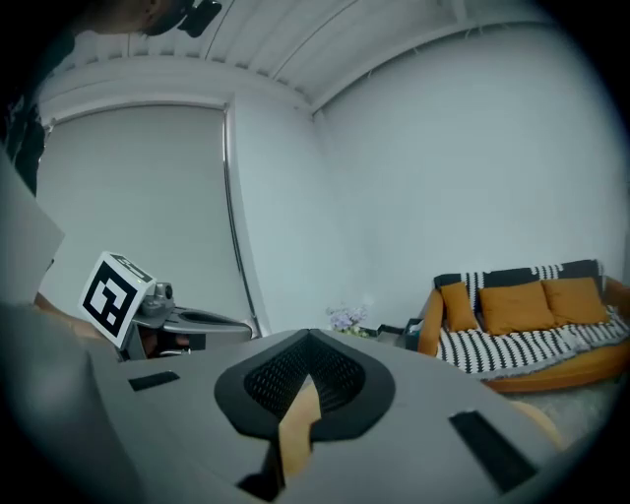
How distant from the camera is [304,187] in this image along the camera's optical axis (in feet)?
4.04

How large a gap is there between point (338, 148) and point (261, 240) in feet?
4.24

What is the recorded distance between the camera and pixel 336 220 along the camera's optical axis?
1.49m

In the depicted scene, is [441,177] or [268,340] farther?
[441,177]

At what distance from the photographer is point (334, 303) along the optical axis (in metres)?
1.38

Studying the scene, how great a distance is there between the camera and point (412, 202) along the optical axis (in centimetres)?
104.8

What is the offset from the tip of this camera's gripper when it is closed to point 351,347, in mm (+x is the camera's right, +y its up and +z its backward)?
(31, -1, 29)

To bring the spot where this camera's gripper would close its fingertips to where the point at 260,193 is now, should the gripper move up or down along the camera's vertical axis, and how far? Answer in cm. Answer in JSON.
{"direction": "up", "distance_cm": 48.0}

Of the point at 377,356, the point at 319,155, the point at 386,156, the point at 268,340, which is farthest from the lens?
the point at 319,155

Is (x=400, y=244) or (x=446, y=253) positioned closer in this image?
(x=446, y=253)

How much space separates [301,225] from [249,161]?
0.61m

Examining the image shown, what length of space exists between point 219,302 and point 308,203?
1056 millimetres

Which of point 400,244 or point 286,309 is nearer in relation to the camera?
point 286,309

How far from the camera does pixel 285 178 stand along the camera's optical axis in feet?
3.62

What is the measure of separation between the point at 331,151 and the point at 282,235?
1165 millimetres

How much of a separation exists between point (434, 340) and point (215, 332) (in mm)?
914

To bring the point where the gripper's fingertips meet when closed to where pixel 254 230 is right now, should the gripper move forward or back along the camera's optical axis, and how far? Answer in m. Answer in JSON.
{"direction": "forward", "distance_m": 0.803}

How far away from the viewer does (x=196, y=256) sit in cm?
86.5

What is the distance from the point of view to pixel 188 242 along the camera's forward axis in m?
0.83

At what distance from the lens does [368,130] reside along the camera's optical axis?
1122 millimetres

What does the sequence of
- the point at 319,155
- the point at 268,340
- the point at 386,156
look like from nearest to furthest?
the point at 268,340
the point at 386,156
the point at 319,155

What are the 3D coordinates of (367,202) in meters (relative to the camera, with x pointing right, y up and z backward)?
(0.535, 0.505, -1.315)

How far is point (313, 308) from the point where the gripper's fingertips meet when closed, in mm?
1158

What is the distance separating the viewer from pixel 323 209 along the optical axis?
4.478ft

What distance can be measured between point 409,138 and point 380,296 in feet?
4.86

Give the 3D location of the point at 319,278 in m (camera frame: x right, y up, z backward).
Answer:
(0.071, -0.194, -1.269)

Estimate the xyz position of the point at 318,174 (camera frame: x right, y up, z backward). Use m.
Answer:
(0.072, 0.802, -1.368)
